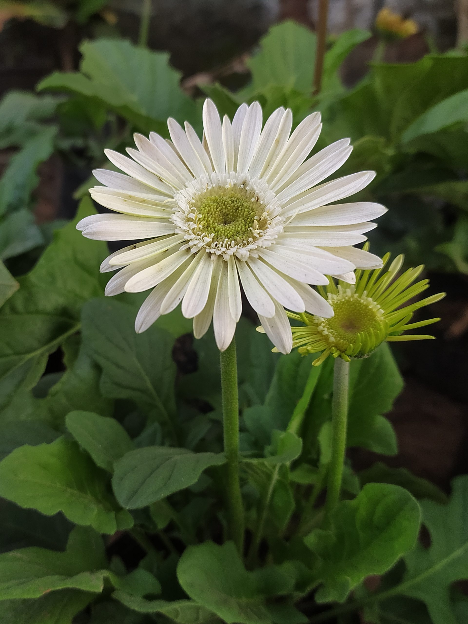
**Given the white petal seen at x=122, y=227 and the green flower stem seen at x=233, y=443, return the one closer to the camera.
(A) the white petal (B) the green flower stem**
(A)

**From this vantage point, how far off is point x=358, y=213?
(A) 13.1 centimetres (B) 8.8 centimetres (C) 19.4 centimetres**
(C)

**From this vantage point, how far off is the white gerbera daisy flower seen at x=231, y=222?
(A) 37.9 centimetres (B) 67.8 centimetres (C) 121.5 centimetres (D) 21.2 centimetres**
(D)

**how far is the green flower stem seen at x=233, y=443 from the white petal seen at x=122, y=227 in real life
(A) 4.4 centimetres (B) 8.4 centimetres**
(B)

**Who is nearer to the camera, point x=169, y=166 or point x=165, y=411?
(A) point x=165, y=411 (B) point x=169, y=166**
(B)

